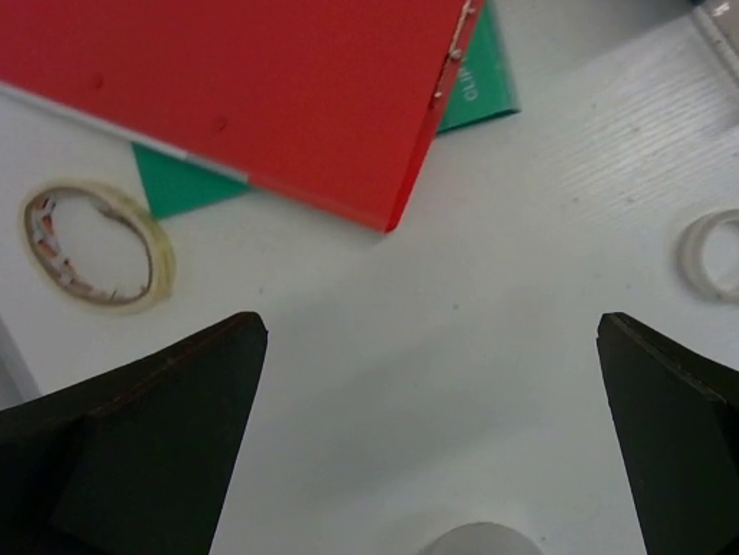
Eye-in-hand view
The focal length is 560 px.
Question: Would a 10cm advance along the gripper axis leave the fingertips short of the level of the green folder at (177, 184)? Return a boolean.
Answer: True

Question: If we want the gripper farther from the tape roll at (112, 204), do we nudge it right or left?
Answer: Right

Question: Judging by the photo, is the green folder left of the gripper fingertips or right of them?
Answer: Left

